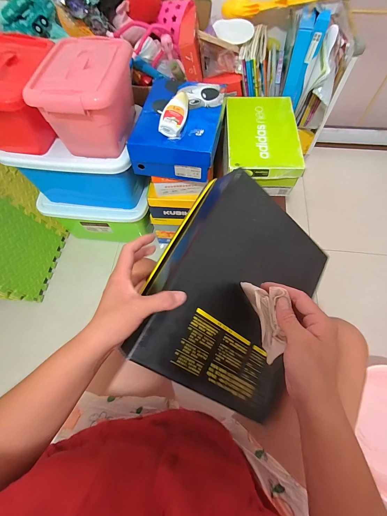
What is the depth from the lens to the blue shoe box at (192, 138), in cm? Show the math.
Edge pixels: (185, 81), (172, 179)
Real size across the view ≈ 27.1 cm
Apparent size = √((185 - 172)² + (179 - 81)²) = 99 px
Focal length ≈ 240 px
Distance from the camera = focal length · real size / apparent size = 240 · 27.1 / 99 = 65.7 cm
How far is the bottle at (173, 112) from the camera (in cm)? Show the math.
Edge pixels: (184, 92), (165, 136)
Real size across the view ≈ 12.0 cm
Apparent size = √((184 - 165)² + (136 - 92)²) = 48 px
Distance from the camera = focal length · real size / apparent size = 240 · 12.0 / 48 = 60.0 cm
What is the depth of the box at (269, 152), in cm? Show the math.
Edge pixels: (271, 97), (271, 195)
Real size across the view ≈ 28.5 cm
Apparent size = 195 - 97 = 98 px
Distance from the camera = focal length · real size / apparent size = 240 · 28.5 / 98 = 69.8 cm
